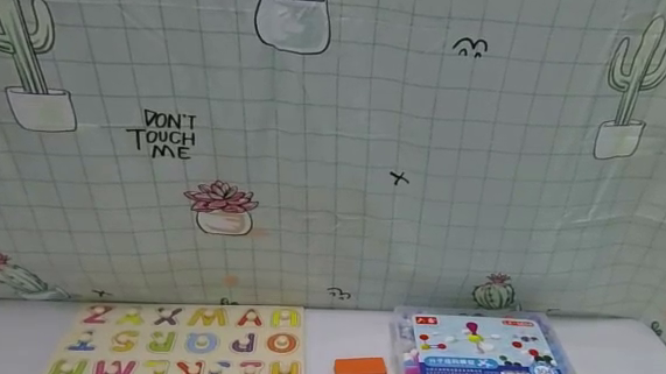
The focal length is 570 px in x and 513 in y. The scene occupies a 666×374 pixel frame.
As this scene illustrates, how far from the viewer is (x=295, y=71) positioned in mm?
591

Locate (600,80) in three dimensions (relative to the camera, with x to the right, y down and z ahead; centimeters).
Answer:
(27.7, -12.1, 60.2)

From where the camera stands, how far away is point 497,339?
683 mm

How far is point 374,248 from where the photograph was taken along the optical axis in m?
0.704

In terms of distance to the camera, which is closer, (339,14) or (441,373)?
(339,14)

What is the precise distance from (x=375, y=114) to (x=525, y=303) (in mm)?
375

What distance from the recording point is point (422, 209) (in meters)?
0.673

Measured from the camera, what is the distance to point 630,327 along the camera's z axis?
0.790m

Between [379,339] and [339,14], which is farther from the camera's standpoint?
[379,339]

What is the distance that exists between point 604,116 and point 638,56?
0.233 feet

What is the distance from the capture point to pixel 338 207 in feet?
2.216

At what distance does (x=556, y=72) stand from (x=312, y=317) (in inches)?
17.63

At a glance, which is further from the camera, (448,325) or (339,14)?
(448,325)

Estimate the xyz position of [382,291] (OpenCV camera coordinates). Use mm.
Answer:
(68, 157, 749)

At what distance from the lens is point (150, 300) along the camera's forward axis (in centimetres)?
75.2

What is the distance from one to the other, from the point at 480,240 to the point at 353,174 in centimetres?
18.8

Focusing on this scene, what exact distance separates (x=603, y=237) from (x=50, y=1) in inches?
26.35

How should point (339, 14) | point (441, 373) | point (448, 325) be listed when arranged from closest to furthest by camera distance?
point (339, 14) < point (441, 373) < point (448, 325)

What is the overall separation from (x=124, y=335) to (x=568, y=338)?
594 millimetres

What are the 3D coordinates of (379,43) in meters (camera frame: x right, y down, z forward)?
(0.046, -0.153, 0.575)

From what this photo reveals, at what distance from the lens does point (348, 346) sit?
0.704m

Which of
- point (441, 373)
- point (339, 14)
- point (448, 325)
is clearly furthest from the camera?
point (448, 325)

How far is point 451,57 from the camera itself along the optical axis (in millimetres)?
580
